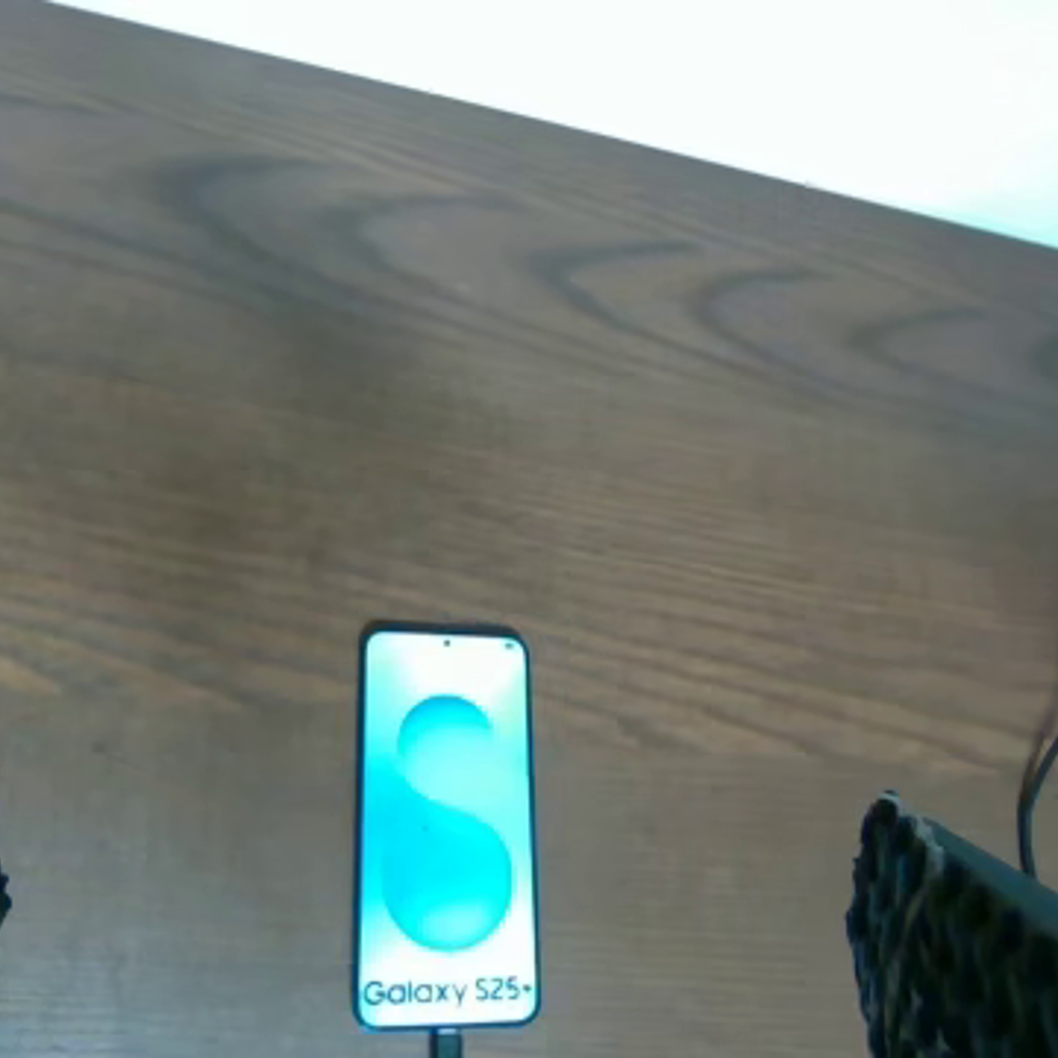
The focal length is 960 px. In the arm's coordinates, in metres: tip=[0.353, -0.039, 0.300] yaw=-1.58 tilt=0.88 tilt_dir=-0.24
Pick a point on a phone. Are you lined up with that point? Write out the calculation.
Phone: at (445, 971)
Going straight down, the gripper lands at: (219, 904)
Offset right in the picture ≈ 0.089 m
Offset up in the picture ≈ -0.024 m
Picture right, in the arm's axes = (cos(yaw), sin(yaw)) = (cos(-1.58), sin(-1.58)) = (-0.009, -1.000)
Picture up, in the arm's axes = (-sin(yaw), cos(yaw)) = (1.000, -0.009)
Move = offset right · picture right + offset up · picture up = 0.089 · (-0.009, -1.000) + (-0.024) · (1.000, -0.009) = (-0.025, -0.089) m
New position = tip + move = (0.353, -0.039) + (-0.025, -0.089) = (0.328, -0.128) m
Distance to move = √((-0.025)² + (-0.089)²) = 0.092 m
Lined up (within 0.02 m)? 0.092 ≥ 0.02, so no
